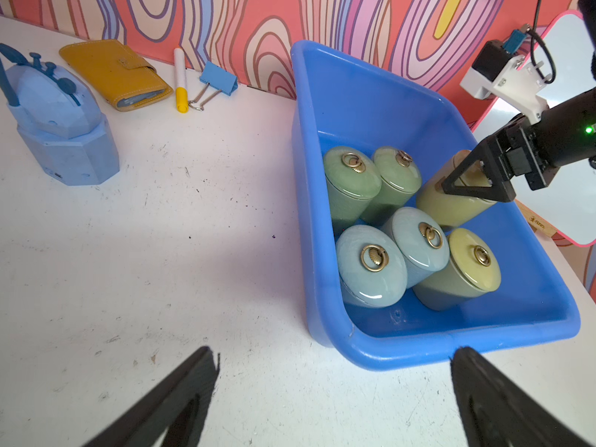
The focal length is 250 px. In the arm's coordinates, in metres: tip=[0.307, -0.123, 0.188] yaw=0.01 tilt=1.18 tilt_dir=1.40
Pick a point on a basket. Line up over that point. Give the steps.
Basket: at (400, 354)
Spot straight below the gripper: (255, 402)
Offset right in the image ~ 0.070 m
Offset up in the image ~ 0.017 m
Image right, in the arm's axes = (cos(yaw), sin(yaw)) = (cos(0.01), sin(0.01)) = (1.000, 0.010)
Image up, in the arm's axes = (-sin(yaw), cos(yaw)) = (-0.010, 1.000)
Move = offset right * image right + offset up * image up = 0.070 * (1.000, 0.010) + 0.017 * (-0.010, 1.000) = (0.070, 0.018) m
New position = tip + move = (0.307, -0.123) + (0.070, 0.018) = (0.377, -0.105) m
Length of the move = sqrt(0.070**2 + 0.018**2) = 0.072 m
Lined up before the move (within 0.02 m)? 0.072 >= 0.02, so no
